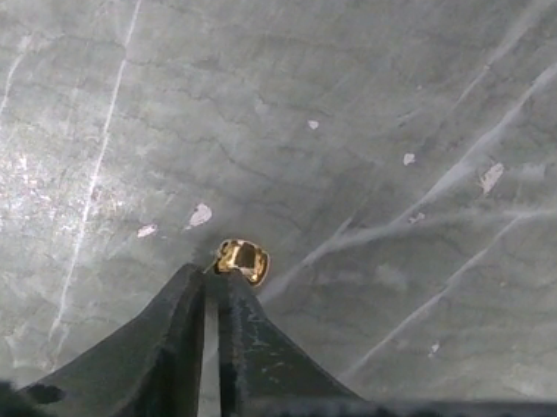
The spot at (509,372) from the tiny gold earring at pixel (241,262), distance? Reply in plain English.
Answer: I'd say 75 millimeters.
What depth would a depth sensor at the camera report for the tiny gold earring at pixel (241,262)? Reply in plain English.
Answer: Roughly 150 millimeters from the viewpoint.
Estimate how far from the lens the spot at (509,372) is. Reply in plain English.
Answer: Looks like 165 millimeters.
